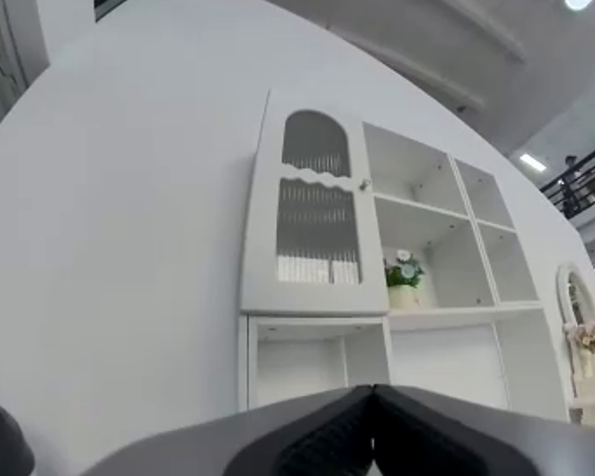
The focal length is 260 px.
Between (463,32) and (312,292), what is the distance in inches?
219.44

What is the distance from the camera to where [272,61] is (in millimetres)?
1310

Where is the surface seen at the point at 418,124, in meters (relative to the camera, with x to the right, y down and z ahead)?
(0.708, -0.727, 1.442)

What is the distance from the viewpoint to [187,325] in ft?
2.124

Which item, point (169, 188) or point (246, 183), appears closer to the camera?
point (169, 188)

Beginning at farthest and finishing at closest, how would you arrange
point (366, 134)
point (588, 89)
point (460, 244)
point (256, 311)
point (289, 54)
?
1. point (588, 89)
2. point (289, 54)
3. point (366, 134)
4. point (460, 244)
5. point (256, 311)

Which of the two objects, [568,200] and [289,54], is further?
[568,200]

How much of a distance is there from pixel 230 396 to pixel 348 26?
17.360 feet

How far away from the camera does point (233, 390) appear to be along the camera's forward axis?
594mm

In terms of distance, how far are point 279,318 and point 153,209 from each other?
0.548m

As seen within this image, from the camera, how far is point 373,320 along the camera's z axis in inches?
19.59

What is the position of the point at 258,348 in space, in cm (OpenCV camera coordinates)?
(-11.0, 28.1, 65.9)

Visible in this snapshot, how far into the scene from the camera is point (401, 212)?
728mm

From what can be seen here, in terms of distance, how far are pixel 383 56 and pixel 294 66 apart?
4.058 m

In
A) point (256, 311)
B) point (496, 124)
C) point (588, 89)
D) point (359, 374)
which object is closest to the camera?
point (256, 311)

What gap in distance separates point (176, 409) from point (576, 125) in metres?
7.102

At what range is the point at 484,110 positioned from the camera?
4.604m

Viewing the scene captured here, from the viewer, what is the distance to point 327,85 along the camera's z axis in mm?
1333

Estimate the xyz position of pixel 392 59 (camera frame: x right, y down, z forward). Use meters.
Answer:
(1.563, -3.387, 4.203)

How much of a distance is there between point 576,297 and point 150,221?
2415 millimetres

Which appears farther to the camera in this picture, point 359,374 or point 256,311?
point 359,374

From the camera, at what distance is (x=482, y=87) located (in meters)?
4.167

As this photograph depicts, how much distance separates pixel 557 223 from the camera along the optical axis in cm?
157.0
